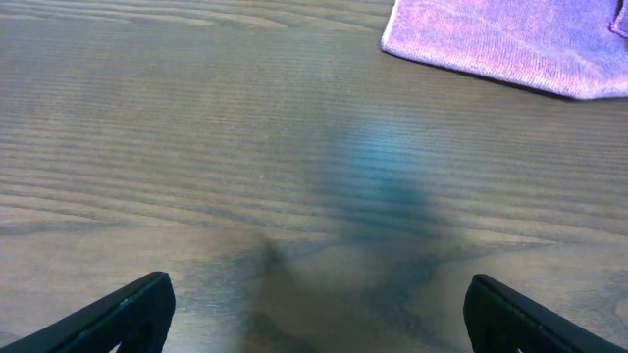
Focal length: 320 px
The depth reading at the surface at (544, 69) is 23.6 centimeters.
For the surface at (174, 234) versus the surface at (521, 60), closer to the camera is the surface at (174, 234).
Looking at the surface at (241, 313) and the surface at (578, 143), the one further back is the surface at (578, 143).
